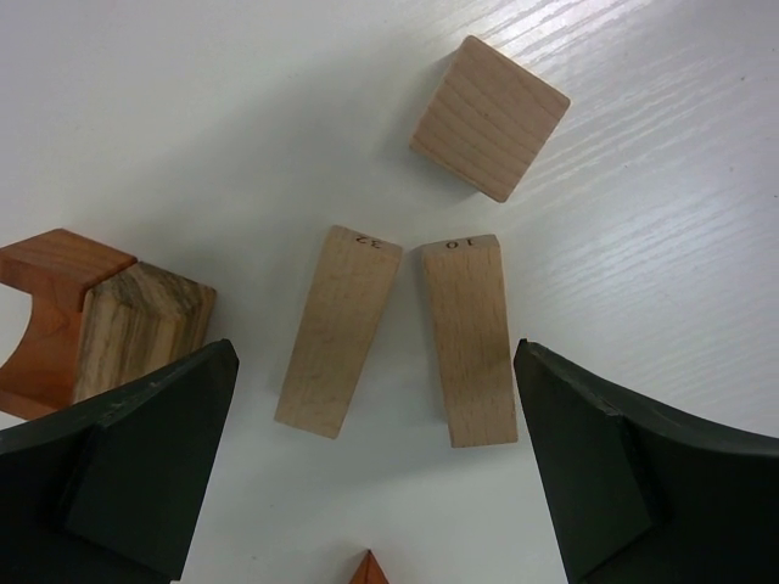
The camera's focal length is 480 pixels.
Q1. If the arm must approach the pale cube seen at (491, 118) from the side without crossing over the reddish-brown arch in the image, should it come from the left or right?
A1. right

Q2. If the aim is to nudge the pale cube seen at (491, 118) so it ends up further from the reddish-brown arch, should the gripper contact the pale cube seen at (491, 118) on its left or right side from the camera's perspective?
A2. left

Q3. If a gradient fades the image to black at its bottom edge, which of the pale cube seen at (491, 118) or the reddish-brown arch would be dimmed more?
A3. the reddish-brown arch

